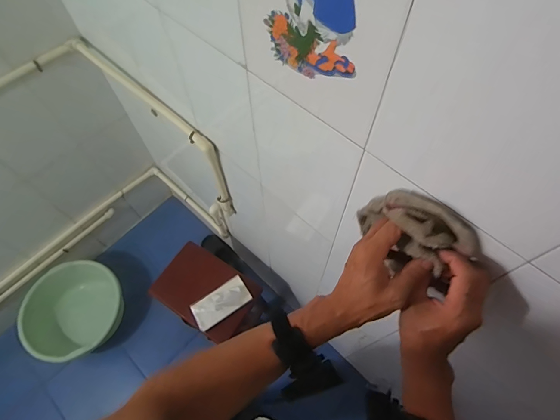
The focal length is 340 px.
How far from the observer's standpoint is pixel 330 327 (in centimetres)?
38.2

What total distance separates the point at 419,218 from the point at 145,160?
129.6 centimetres

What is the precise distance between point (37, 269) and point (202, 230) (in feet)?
2.37

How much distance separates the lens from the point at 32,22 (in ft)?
3.35

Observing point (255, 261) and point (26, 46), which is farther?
point (255, 261)

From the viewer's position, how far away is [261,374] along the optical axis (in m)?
0.38

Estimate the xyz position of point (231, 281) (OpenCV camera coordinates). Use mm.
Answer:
(-156, 229, 1089)

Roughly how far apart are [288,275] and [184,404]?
0.86m

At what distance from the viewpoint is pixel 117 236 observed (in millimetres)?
1555

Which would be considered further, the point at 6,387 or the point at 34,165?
the point at 6,387

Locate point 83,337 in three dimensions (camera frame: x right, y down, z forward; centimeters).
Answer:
(-83.4, 54.1, 144.4)

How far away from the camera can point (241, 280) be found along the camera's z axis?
110.3cm

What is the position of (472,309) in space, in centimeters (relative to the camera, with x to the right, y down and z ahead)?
(19.8, 10.2, 35.1)

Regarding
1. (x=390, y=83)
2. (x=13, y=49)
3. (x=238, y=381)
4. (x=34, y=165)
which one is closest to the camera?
(x=238, y=381)

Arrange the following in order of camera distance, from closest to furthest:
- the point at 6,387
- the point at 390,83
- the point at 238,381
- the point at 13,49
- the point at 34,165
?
the point at 238,381 → the point at 390,83 → the point at 13,49 → the point at 34,165 → the point at 6,387

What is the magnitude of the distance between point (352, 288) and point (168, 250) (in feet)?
5.20

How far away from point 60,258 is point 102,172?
426 millimetres

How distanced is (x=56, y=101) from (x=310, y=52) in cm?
98.6

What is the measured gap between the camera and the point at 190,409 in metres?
0.36

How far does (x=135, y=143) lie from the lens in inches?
52.87

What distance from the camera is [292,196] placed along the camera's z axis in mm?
1183

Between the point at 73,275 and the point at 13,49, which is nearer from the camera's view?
the point at 13,49

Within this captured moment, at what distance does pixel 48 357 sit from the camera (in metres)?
1.40
